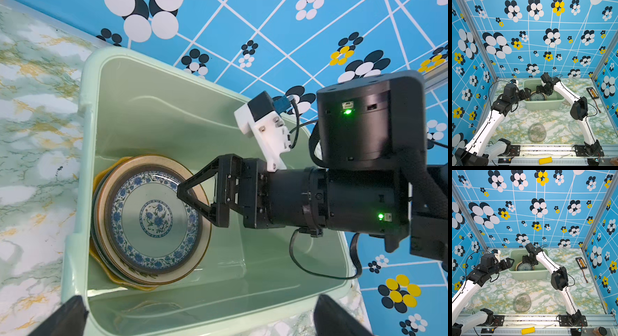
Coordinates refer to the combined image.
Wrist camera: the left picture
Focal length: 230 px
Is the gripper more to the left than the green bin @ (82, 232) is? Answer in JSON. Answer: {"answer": false}
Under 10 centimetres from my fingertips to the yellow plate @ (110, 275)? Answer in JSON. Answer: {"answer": false}
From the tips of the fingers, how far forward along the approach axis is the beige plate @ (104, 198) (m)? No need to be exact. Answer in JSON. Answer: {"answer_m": 0.20}
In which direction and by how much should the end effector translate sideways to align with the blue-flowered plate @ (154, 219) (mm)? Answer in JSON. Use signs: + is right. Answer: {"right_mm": -63}
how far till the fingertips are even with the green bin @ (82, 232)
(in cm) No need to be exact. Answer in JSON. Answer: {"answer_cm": 7}
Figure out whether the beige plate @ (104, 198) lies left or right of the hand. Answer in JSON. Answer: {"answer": "left"}
